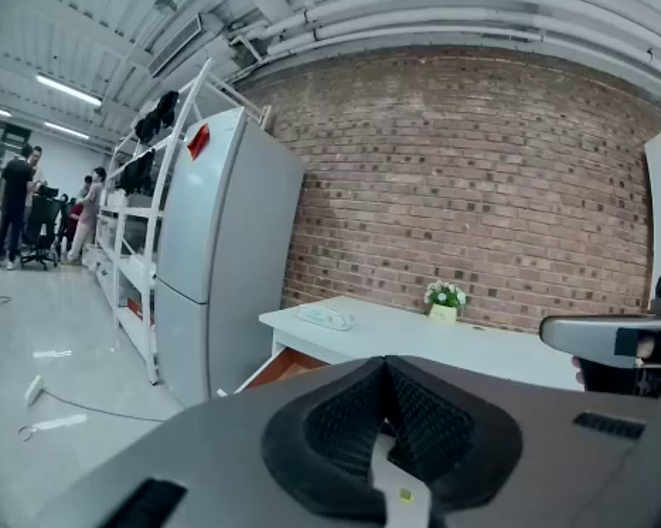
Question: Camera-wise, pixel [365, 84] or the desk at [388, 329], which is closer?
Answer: the desk at [388, 329]

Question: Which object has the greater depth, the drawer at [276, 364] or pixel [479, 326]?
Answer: pixel [479, 326]

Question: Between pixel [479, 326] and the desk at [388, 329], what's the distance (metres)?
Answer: 0.507m

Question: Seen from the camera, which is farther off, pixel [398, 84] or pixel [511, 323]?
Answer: pixel [398, 84]

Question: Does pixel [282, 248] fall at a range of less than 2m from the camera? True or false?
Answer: true

